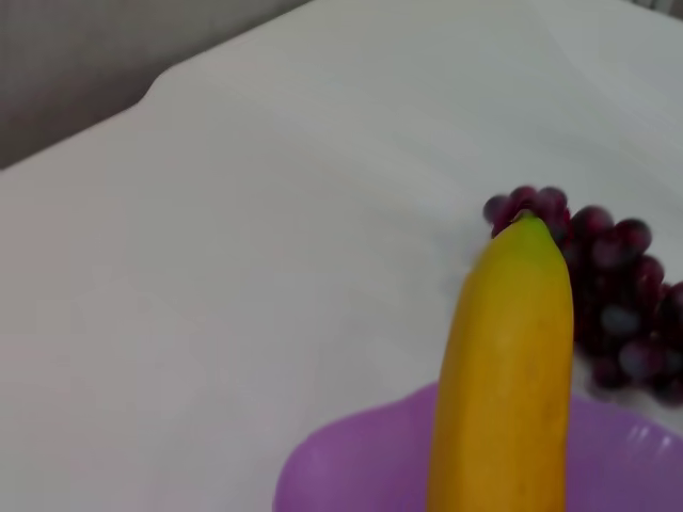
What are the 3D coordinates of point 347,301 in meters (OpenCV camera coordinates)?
(0.007, 0.024, 0.363)

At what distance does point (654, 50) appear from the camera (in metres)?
0.559

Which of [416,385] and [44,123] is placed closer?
[416,385]

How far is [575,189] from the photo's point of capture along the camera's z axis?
433 millimetres

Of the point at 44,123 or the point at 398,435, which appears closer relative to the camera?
the point at 398,435

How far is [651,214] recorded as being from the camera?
0.416 meters

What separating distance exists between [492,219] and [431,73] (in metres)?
0.234

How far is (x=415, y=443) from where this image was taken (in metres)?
0.243

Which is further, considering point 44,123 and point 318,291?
point 44,123

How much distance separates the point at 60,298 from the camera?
36.2 cm

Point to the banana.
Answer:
[507, 363]

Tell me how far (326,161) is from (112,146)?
150 mm

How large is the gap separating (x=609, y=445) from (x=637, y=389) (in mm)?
89

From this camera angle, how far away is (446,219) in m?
0.411

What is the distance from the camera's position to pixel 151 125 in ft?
1.565

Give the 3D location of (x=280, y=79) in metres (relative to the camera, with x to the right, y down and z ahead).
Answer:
(-0.043, -0.144, 0.523)

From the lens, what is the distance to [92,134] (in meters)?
0.468

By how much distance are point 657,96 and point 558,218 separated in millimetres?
247

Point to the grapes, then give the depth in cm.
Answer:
[614,288], 30.4 cm
